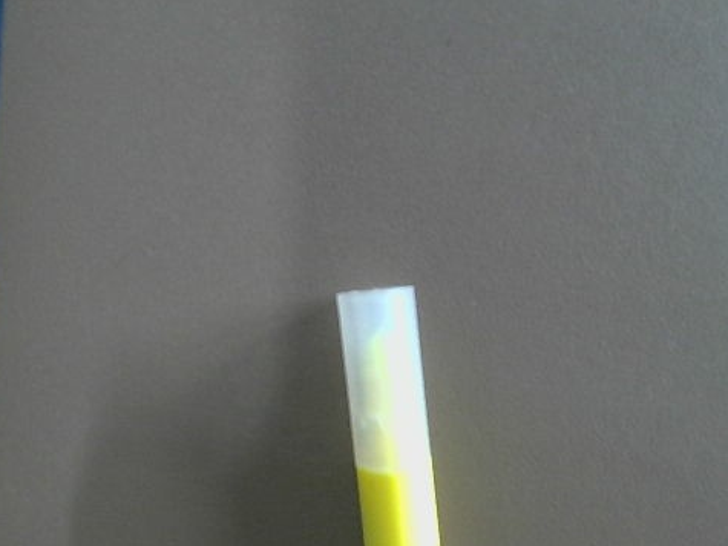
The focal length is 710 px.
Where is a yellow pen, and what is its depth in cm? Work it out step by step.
Position in the image: (379, 325)
Edges: (360, 498), (433, 491)
Size in pixels = sqrt((433 - 360)^2 + (498 - 491)^2) = 73 px
Actual size ≈ 1.5 cm
Distance = focal length * actual size / size in pixels = 710 * 1.5 / 73 = 14.6 cm
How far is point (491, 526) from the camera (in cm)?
15.4
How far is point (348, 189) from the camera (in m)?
0.15
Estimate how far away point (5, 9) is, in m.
0.14
